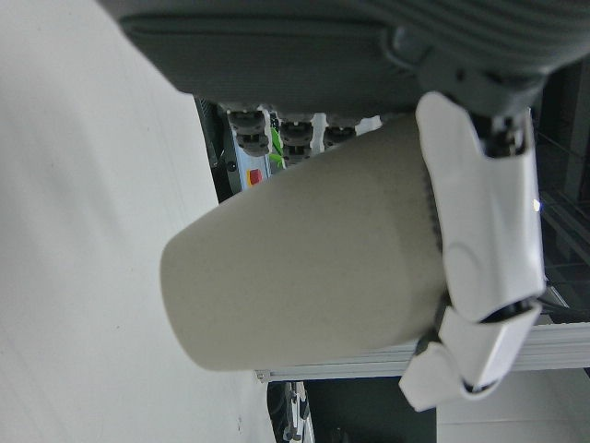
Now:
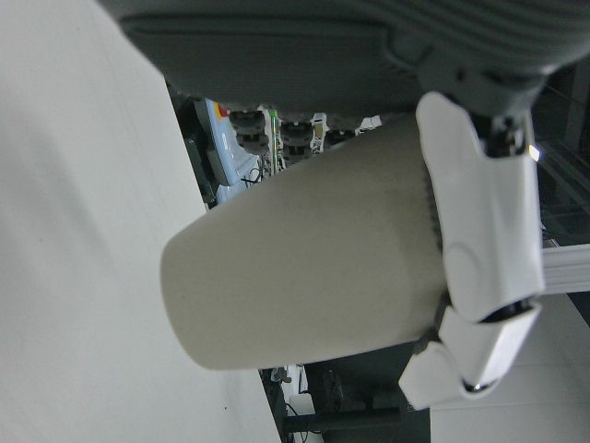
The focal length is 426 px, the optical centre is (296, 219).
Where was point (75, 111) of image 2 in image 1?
[144, 207]
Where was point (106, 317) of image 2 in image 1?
[158, 395]
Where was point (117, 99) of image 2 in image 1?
[174, 188]
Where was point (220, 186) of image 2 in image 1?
hidden
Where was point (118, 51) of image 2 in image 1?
[176, 145]
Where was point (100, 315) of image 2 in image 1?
[154, 393]
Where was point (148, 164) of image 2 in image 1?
hidden
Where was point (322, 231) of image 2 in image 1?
moved
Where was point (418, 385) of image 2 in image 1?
on the gripper
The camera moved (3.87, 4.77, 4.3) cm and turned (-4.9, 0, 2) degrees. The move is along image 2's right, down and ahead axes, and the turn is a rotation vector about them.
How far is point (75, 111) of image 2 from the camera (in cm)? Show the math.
Match in image 1: (144, 207)
Lens distortion: small
Without the rotation = (144, 207) rotated by (4.9, 0, -2) degrees = (142, 176)
Parallax in x = 142 − 75 = 67 px
Pixels from centre = 142 − 296 = -154 px
Depth = (focal length × move right − pixels from centre × move ahead) / parallax = (426 × 3.87 − (-154) × 4.3) / 67 = (1648.62 − (-662.2)) / 67 = 2310.82 / 67 = 34.5 cm
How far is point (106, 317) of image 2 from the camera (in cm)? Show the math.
Match in image 1: (158, 395)
Lens distortion: small
Without the rotation = (158, 395) rotated by (4.9, 0, -2) degrees = (168, 358)
Parallax in x = 168 − 106 = 62 px
Pixels from centre = 168 − 296 = -128 px
Depth = (focal length × move right − pixels from centre × move ahead) / parallax = (426 × 3.87 − (-128) × 4.3) / 62 = (1648.62 − (-550.4)) / 62 = 2199.02 / 62 = 35.5 cm
